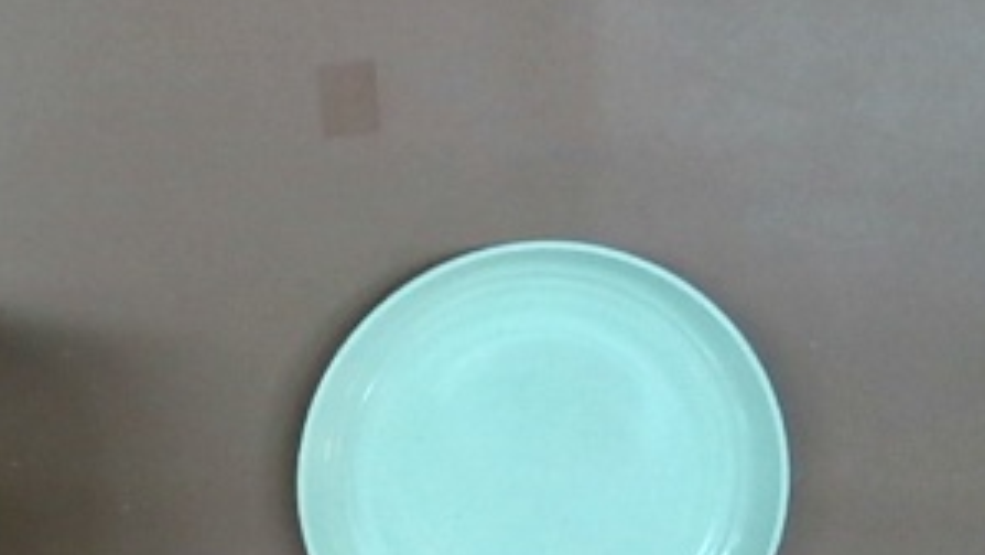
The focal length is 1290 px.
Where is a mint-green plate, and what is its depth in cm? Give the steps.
Pixel: (543, 460)
Edge pixels: (299, 479), (788, 479)
Apparent size = 788 - 299 = 489 px
Real size ≈ 20.0 cm
Depth = focal length · real size / apparent size = 1290 · 20.0 / 489 = 52.8 cm
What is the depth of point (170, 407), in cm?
54.0
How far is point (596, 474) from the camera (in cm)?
53.3
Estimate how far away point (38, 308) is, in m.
0.54
